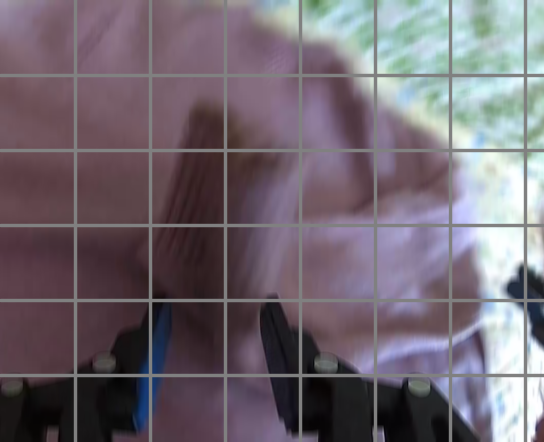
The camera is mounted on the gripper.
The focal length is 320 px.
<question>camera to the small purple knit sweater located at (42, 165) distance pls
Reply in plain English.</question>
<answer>The scene depth at the small purple knit sweater located at (42, 165) is 0.132 metres.</answer>
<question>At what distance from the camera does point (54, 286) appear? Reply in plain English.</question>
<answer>Point (54, 286) lies at roughly 0.117 metres from the camera.</answer>
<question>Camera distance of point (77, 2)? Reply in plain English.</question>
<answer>From the look of it, point (77, 2) is 0.176 metres from the camera.</answer>
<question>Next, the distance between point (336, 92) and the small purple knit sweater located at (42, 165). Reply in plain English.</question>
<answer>The direct distance between point (336, 92) and the small purple knit sweater located at (42, 165) works out to 0.229 metres.</answer>
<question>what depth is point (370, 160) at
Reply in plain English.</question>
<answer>The distance from the camera to point (370, 160) is 0.263 metres.</answer>
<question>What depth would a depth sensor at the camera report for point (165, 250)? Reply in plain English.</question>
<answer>The range from the camera to point (165, 250) is 0.135 metres.</answer>
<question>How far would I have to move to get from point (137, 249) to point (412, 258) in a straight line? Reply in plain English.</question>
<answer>Point (412, 258) lies at a distance from point (137, 249) of about 0.215 metres.</answer>
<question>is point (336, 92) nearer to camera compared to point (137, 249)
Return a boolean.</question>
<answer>False</answer>
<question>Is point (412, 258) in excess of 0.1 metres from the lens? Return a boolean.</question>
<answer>True</answer>
